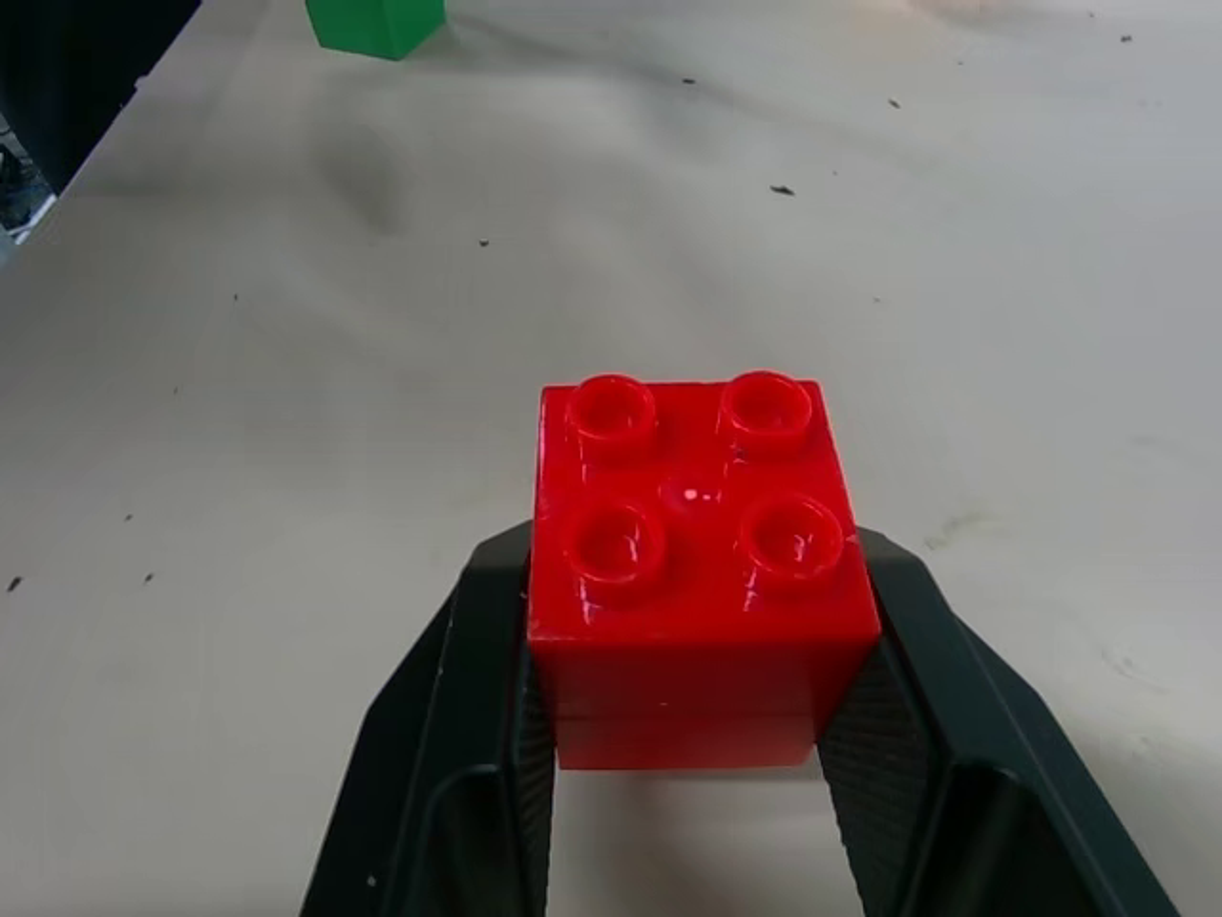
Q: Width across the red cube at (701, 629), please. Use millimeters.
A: I'd put it at 31 millimeters.
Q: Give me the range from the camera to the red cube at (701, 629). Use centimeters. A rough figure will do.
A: Approximately 7 centimeters.
